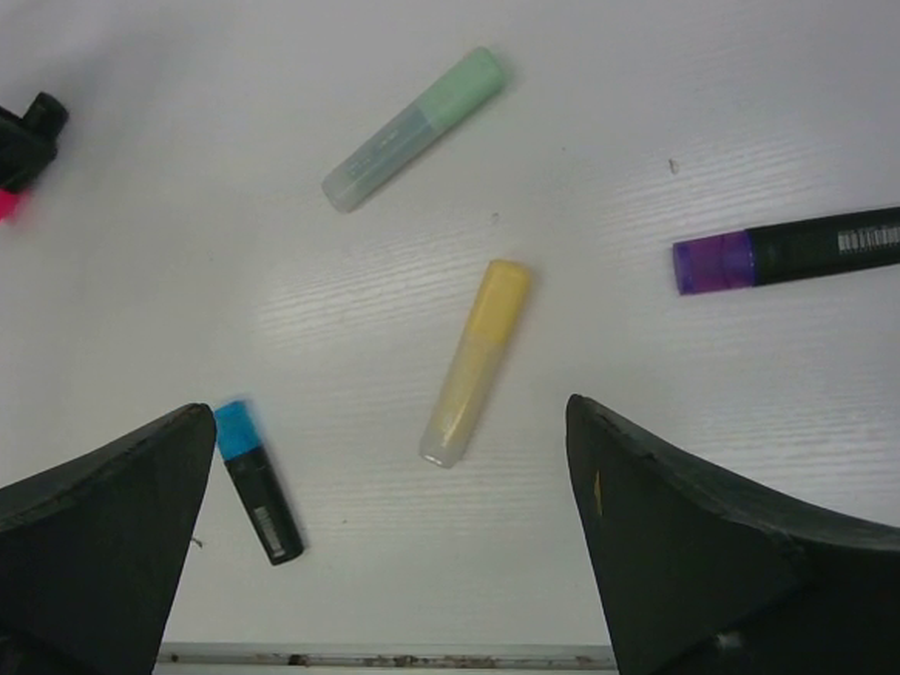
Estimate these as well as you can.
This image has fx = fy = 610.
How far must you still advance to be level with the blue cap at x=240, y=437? approximately 11.4 cm
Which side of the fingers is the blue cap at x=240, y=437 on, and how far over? left: 9.9 cm
